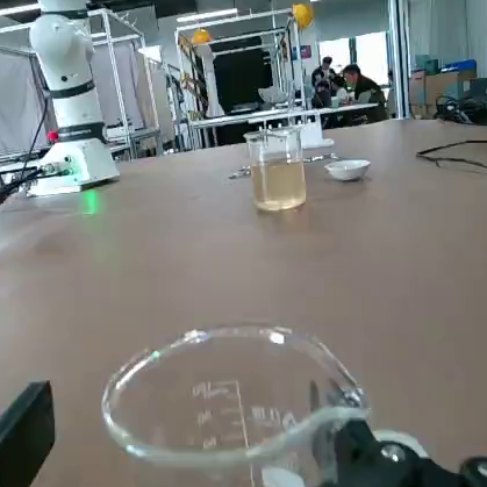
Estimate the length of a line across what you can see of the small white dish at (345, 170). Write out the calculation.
True size: about 5.9 cm
Opposite edges: (327, 170), (366, 170)
Size in the image = 366 - 327 = 39 px
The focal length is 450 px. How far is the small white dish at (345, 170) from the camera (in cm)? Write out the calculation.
Depth = focal length * true size / size in the image = 450 * 5.9 / 39 = 68.1 cm
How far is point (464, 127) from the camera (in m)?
1.152
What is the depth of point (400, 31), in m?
1.571
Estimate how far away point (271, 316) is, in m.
0.297
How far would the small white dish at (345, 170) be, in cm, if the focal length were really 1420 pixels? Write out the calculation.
Depth = focal length * true size / size in the image = 1420 * 5.9 / 39 = 214.8 cm
